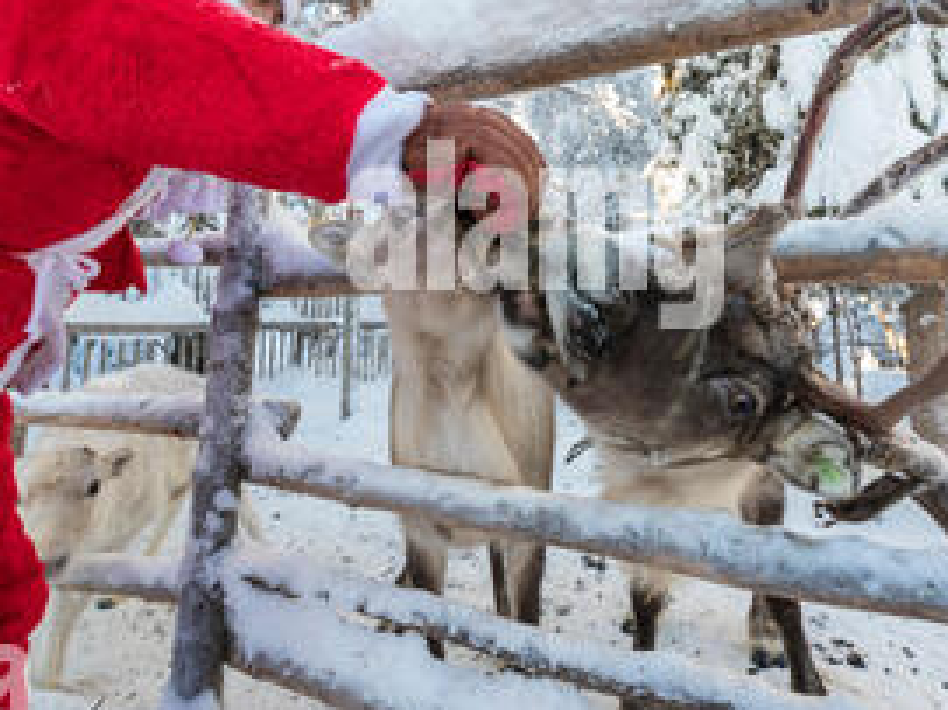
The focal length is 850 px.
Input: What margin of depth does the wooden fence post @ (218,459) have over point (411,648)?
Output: ~0.8 feet
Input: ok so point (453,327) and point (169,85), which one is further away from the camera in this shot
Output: point (453,327)
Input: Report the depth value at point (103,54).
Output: ~2.6 feet
